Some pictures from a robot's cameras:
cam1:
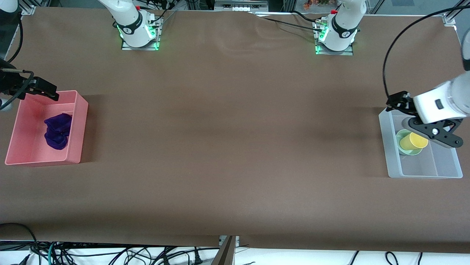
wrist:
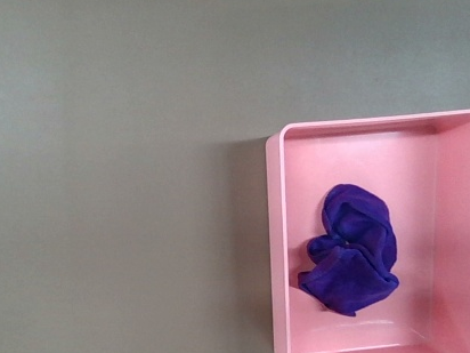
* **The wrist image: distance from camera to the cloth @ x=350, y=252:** 520 millimeters.
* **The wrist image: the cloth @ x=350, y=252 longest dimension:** 151 millimeters.
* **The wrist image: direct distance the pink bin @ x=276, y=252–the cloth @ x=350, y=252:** 86 millimeters.
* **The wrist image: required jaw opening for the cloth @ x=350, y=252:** 100 millimeters.
